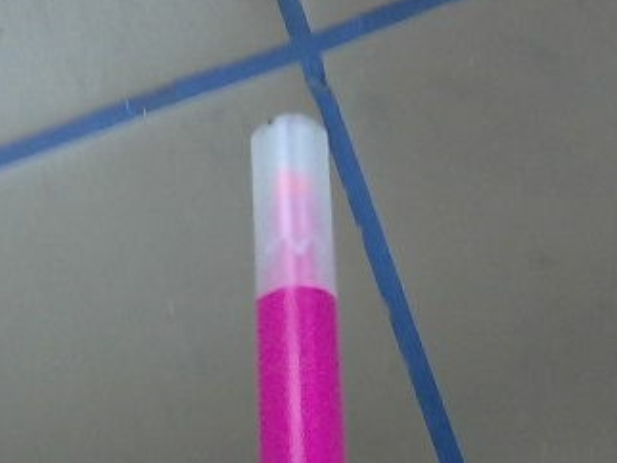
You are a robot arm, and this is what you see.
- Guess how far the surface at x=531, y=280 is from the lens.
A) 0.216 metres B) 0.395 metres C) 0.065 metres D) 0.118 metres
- B
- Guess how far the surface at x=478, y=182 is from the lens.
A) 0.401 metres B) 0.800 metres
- A
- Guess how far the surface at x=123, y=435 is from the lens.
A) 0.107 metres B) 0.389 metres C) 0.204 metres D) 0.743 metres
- B
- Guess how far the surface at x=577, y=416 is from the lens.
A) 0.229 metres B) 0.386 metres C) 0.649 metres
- B
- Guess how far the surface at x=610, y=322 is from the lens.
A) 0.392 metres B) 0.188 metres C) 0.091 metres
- A
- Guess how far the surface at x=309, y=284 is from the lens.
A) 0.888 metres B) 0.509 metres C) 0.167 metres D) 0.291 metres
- C
